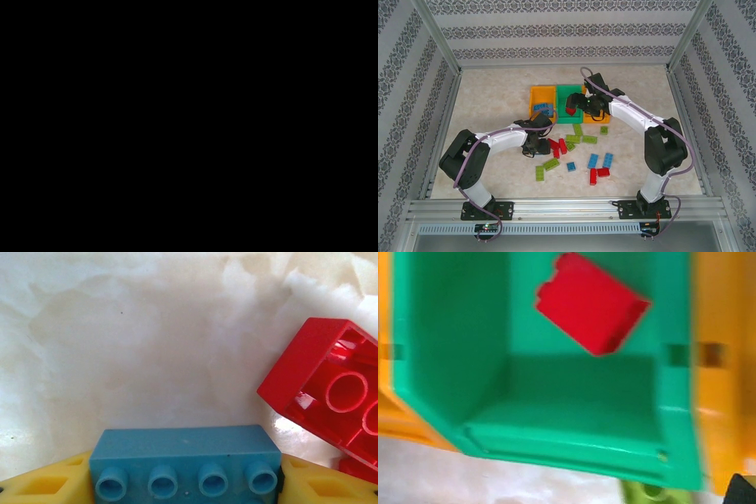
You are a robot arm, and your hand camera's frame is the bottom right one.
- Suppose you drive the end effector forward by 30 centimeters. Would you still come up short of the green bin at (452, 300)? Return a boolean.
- False
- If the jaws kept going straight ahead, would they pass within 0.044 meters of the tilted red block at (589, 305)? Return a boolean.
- True
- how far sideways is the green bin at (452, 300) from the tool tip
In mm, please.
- Left 44 millimeters
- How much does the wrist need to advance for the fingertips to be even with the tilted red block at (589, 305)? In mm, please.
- ~96 millimeters
